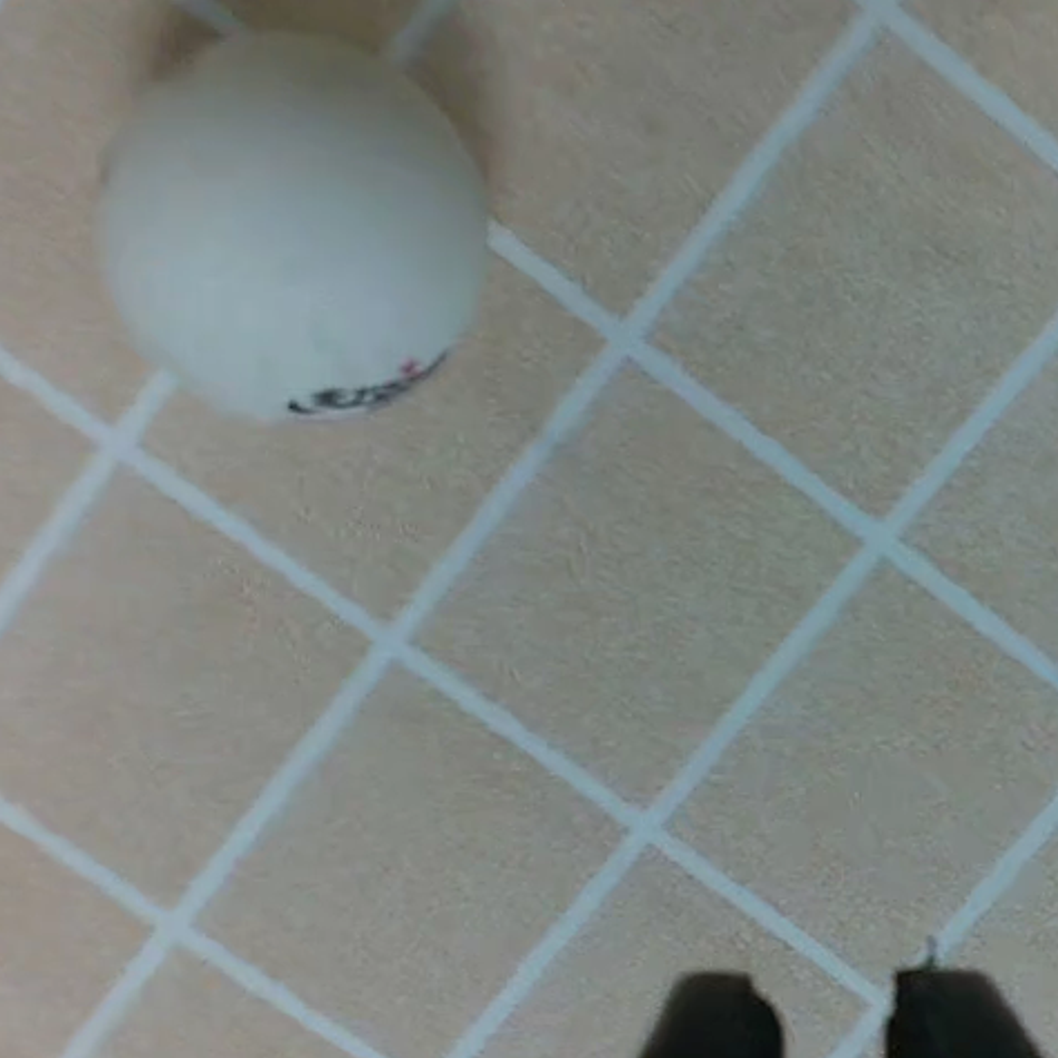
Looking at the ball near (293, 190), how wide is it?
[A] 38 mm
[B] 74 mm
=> A
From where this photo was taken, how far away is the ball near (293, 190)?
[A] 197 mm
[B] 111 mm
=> A
